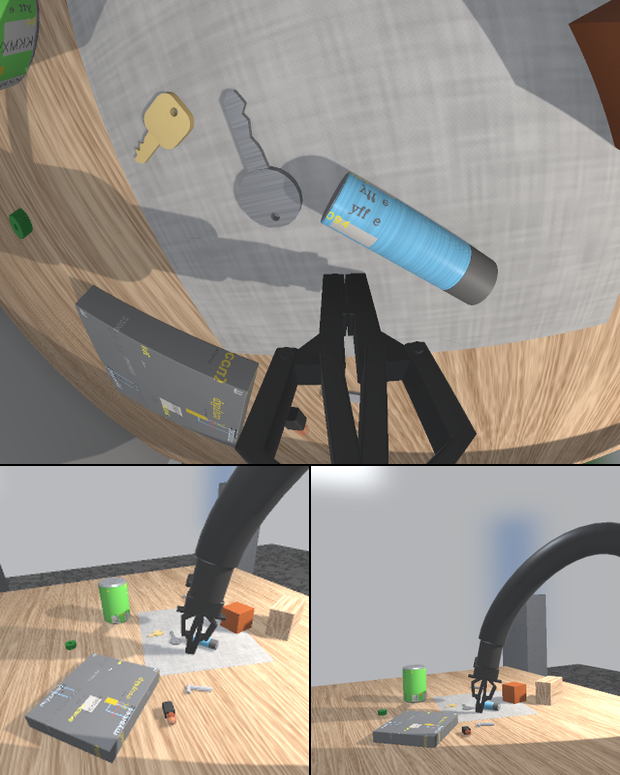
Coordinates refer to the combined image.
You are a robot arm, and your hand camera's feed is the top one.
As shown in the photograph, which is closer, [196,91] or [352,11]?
[352,11]

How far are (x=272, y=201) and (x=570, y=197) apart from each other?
0.406ft

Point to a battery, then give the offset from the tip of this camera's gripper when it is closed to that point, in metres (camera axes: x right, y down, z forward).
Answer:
[409,240], offset (0.018, -0.022, -0.040)

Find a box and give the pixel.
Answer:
(168, 367)

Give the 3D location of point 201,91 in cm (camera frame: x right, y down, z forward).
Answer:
(-4.2, -5.5, 10.9)

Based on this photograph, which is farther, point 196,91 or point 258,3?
point 196,91

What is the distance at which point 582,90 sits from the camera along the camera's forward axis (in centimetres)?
7.4

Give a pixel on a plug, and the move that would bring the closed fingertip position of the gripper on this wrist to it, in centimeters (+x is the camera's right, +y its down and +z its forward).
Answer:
(296, 421), offset (-2.6, 12.6, 7.5)

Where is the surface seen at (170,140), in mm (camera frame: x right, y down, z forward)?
(-59, -39, 120)

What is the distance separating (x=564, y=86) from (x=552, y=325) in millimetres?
124

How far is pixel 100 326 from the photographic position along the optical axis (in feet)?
0.62

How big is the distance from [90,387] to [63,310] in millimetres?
274

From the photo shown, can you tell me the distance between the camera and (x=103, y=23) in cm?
9.8

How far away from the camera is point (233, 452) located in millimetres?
368

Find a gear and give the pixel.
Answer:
[21,223]

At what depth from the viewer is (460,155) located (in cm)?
10.1

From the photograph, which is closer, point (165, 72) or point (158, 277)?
point (165, 72)

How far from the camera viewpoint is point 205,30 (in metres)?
0.10

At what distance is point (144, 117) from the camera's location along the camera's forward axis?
0.381ft

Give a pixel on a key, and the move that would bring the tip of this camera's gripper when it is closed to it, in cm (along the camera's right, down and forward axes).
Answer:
(261,178), offset (-3.4, -4.5, -2.1)

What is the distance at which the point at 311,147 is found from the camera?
0.11m

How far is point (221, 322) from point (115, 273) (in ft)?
0.28
